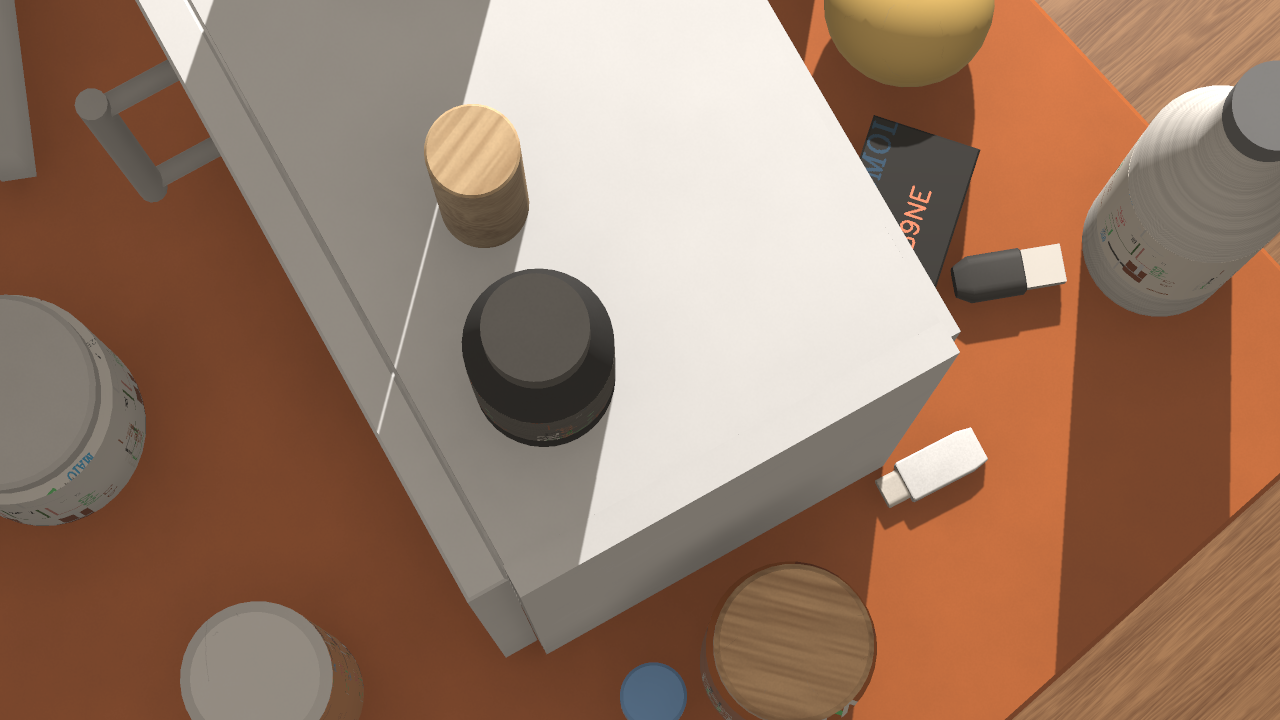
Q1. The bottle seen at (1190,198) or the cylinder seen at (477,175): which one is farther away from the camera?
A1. The bottle

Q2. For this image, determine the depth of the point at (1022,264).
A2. 47.3 inches

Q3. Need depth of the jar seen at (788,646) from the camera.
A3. 42.2 inches

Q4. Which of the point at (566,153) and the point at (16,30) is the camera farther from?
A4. The point at (16,30)

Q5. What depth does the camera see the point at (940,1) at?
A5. 46.0 inches

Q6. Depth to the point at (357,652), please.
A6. 47.0 inches

